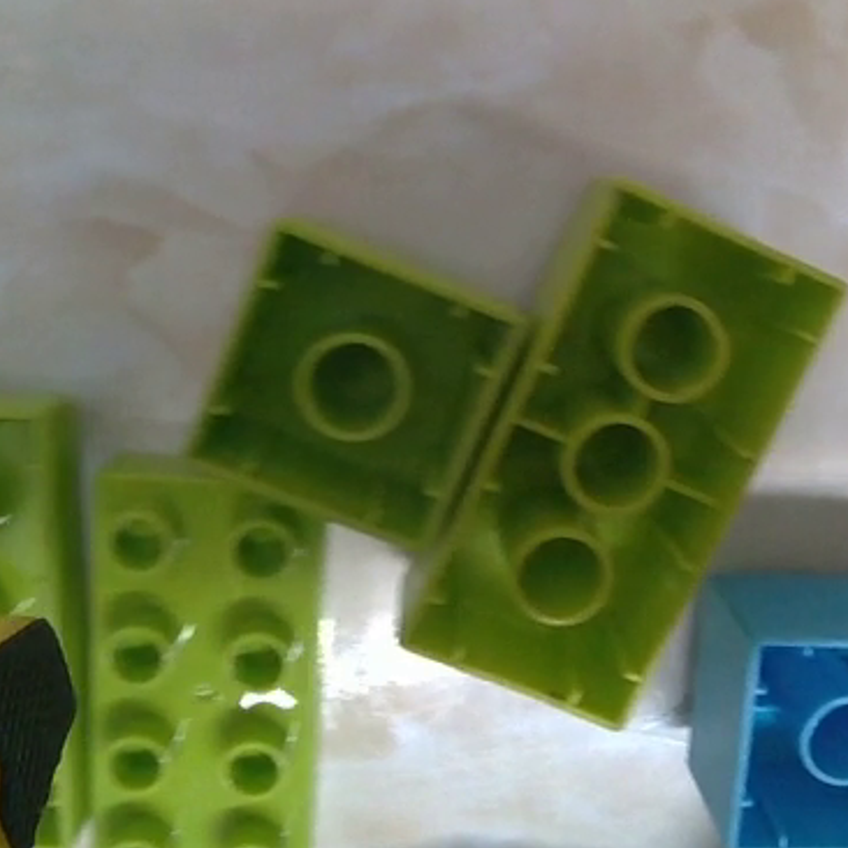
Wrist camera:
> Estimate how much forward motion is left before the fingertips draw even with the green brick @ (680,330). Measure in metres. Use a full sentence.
Looking down the gripper's axis, the fingertips are behind the green brick @ (680,330) by 0.035 metres.
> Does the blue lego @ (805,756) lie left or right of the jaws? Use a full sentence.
To line up with the blue lego @ (805,756), the gripper must shift right.
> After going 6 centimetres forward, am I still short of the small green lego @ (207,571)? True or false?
False.
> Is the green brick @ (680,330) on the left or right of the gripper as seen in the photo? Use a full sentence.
Measured against the claw, the green brick @ (680,330) lies right.
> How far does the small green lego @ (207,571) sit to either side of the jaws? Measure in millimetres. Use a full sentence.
Lining my fingers up with the small green lego @ (207,571) takes a sideways move of 39 millimetres to the left.
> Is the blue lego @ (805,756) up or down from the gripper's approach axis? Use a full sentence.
To aim directly at the blue lego @ (805,756), the end effector must shift, in its own frame, down.
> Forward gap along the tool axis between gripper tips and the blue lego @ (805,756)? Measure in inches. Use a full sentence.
Depth-wise, along the approach, the blue lego @ (805,756) lies in front of the fingers by 0.6 inches.
